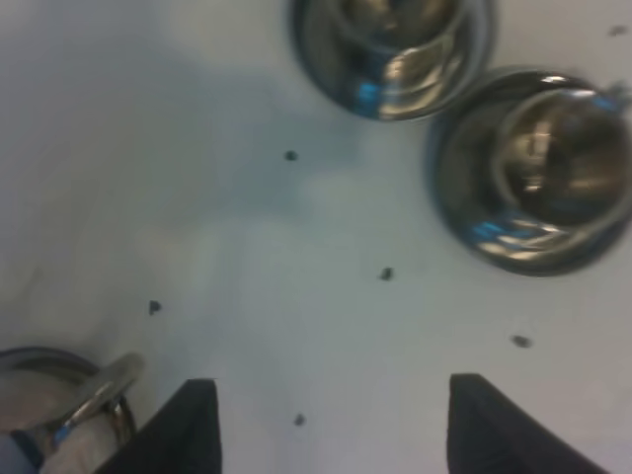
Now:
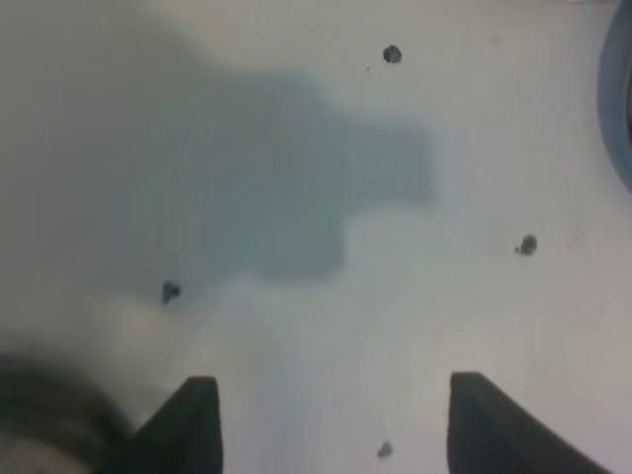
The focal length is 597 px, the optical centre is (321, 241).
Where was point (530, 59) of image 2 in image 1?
[389, 143]
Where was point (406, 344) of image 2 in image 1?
[315, 337]
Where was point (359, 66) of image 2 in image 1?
[277, 150]
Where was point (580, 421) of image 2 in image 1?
[442, 393]
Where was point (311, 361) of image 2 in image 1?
[249, 350]
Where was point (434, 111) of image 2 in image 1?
[326, 177]
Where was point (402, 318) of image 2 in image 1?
[311, 318]
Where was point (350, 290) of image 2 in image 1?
[275, 299]
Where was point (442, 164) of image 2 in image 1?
[334, 212]
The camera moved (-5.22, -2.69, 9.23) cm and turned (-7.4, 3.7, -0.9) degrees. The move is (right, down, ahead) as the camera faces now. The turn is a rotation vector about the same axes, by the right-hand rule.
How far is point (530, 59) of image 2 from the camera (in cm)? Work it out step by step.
Match in image 1: (389, 143)
Lens distortion: small
Corrected for the turn = (389, 143) rotated by (7.4, -3.7, 0.9) degrees = (354, 63)
Parallax in x = 354 − 530 = -176 px
Pixels from centre = 354 − 321 = 33 px
Depth = (focal length × move right − pixels from centre × move ahead) / parallax = (597 × (-5.22) − 33 × 9.23) / (-176) = (-3116.34 − 304.59) / (-176) = -3420.93 / (-176) = 19.4 cm
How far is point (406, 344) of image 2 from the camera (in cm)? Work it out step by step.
Match in image 1: (315, 337)
Lens distortion: small
Corrected for the turn = (315, 337) rotated by (7.4, -3.7, 0.9) degrees = (276, 259)
Parallax in x = 276 − 406 = -130 px
Pixels from centre = 276 − 321 = -45 px
Depth = (focal length × move right − pixels from centre × move ahead) / parallax = (597 × (-5.22) − (-45) × 9.23) / (-130) = (-3116.34 − (-415.35)) / (-130) = -2700.99 / (-130) = 20.8 cm
